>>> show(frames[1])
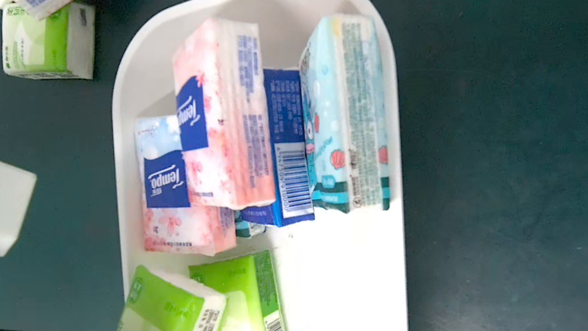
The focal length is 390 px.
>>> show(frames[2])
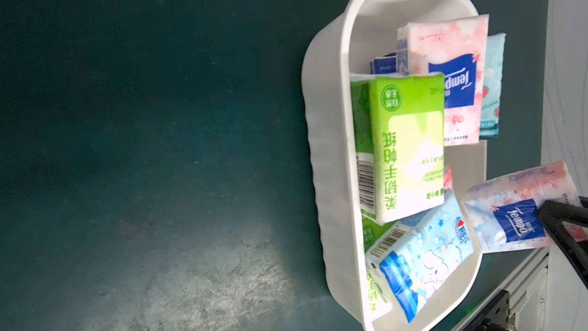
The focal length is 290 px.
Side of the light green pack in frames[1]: left.
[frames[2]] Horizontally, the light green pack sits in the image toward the right.
